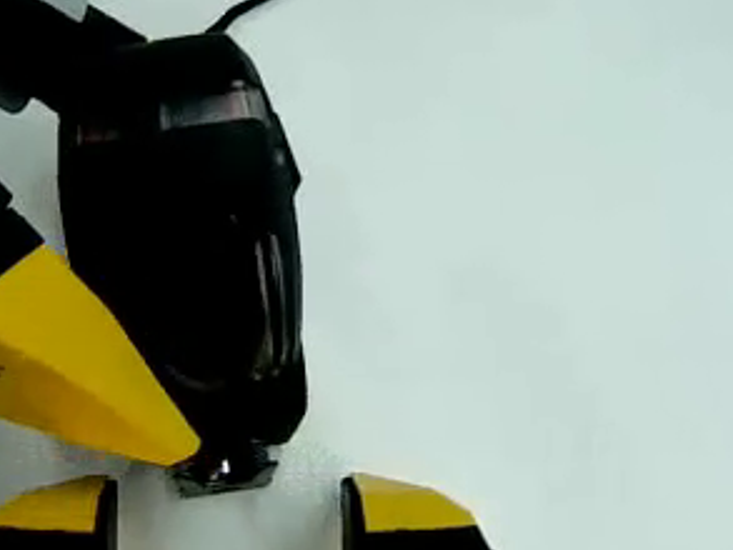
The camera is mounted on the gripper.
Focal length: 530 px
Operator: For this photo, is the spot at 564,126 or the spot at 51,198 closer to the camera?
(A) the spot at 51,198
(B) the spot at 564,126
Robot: (A)
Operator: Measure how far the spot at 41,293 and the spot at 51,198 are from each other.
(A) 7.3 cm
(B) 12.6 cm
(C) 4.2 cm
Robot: (B)
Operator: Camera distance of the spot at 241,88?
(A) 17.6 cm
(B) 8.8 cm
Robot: (B)
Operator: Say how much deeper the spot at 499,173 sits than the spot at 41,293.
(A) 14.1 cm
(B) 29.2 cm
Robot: (A)
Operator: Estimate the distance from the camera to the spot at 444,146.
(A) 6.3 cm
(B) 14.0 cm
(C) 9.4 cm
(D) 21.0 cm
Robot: (D)
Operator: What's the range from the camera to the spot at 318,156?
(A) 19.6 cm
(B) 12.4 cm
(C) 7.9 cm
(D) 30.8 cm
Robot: (A)
